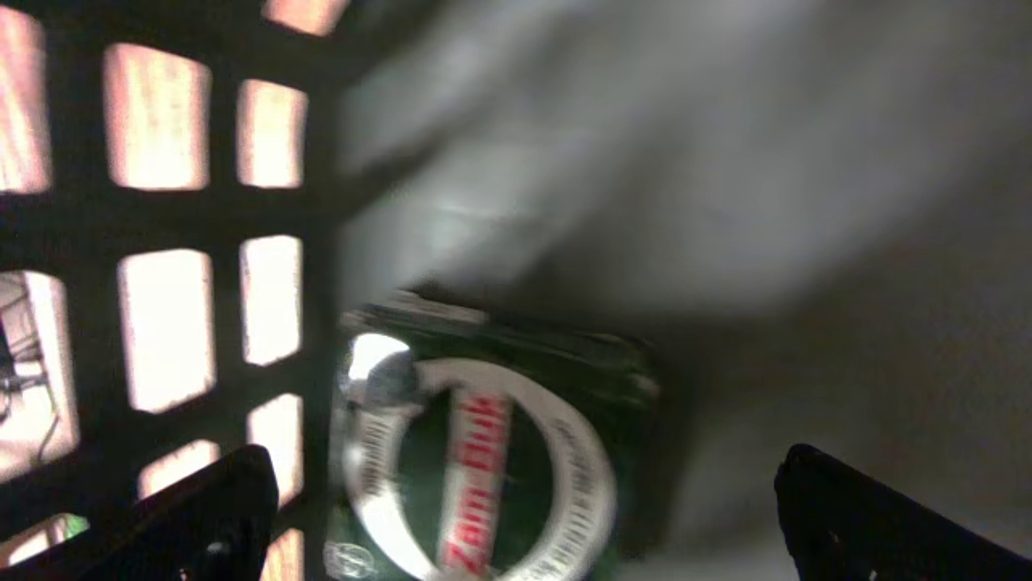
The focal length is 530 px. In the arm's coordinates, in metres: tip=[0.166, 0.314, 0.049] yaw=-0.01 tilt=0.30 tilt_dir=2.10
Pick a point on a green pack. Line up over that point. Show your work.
Green pack: at (492, 409)
Going straight down, the gripper lands at: (527, 432)
Offset right in the image ≈ -0.007 m
Offset up in the image ≈ 0.004 m
Image right, in the arm's axes = (cos(yaw), sin(yaw)) = (cos(-0.01), sin(-0.01)) = (1.000, -0.010)
Image up, in the arm's axes = (-sin(yaw), cos(yaw)) = (0.010, 1.000)
Move = offset right × image right + offset up × image up = -0.007 × (1.000, -0.010) + 0.004 × (0.010, 1.000) = (-0.007, 0.004) m
Goal = tip + move = (0.166, 0.314) + (-0.007, 0.004) = (0.159, 0.318) m
Length of the move = √((-0.007)² + 0.004²) = 0.008 m
Lined up before the move (within 0.02 m)? 0.008 < 0.02, so yes
